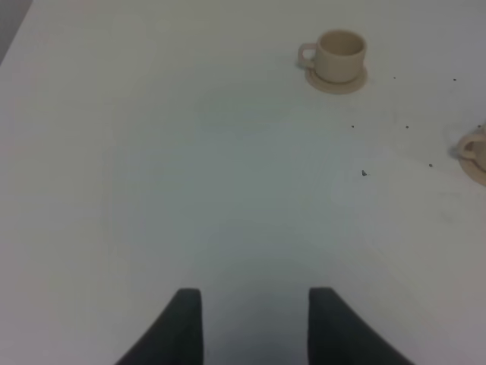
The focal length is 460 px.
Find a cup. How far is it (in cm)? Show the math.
Position in the image: (339, 49)
Edges: (326, 81), (336, 30)
Span in the image = √((336 − 326)² + (81 − 30)²) = 52 px
Physical span ≈ 5.9 cm
Depth = focal length × physical span ÷ span in the image = 460 × 5.9 ÷ 52 = 52.2 cm
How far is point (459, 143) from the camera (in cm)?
45.1
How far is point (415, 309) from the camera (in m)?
0.371
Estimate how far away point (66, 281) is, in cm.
38.9
